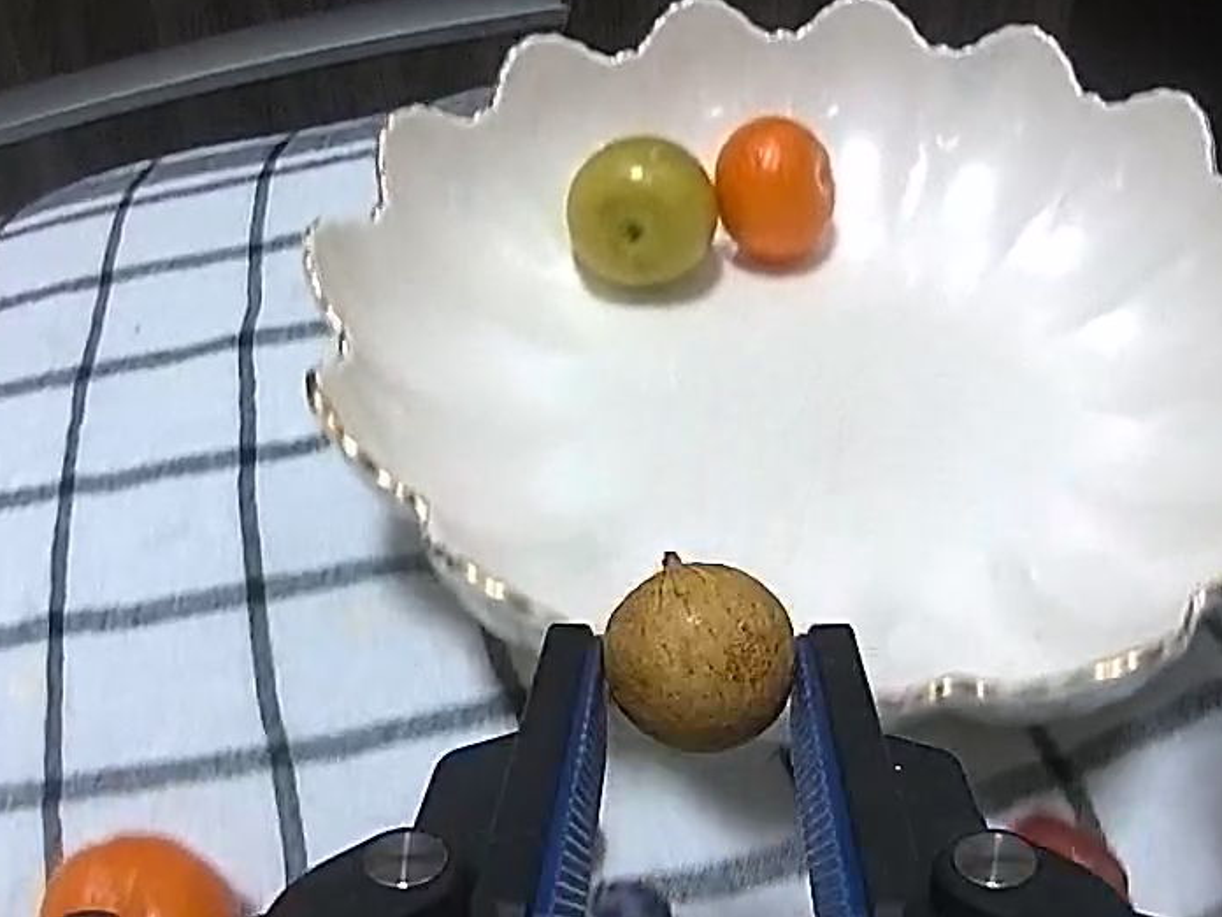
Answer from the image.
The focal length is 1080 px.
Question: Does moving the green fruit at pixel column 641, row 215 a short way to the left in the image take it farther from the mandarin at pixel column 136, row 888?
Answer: no

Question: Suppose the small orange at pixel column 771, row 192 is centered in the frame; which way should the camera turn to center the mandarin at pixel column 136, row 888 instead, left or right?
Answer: left

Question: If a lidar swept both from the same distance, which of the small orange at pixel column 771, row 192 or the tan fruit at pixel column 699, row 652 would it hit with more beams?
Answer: the small orange

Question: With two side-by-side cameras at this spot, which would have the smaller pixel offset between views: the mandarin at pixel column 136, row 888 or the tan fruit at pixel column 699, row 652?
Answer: the mandarin

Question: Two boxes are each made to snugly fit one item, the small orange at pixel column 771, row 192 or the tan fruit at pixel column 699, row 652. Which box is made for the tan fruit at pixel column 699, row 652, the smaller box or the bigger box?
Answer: the smaller box

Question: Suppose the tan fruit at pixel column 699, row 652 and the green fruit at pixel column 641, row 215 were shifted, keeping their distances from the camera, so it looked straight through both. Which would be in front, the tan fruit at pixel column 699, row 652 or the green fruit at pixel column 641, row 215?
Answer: the tan fruit

